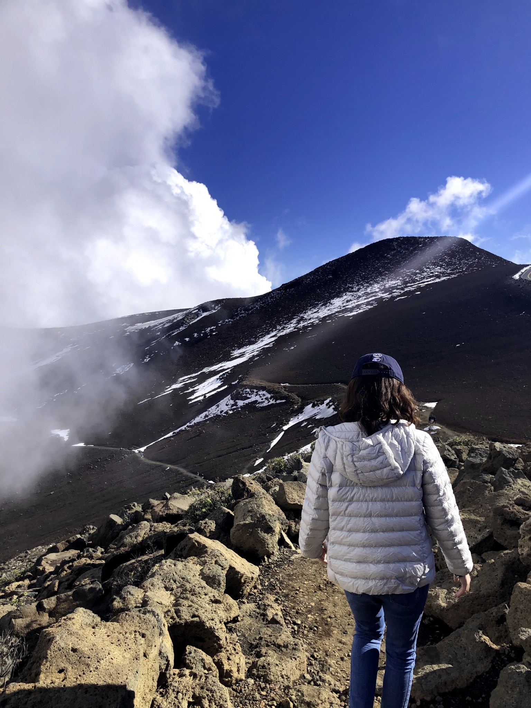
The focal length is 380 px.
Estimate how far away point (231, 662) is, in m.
2.44
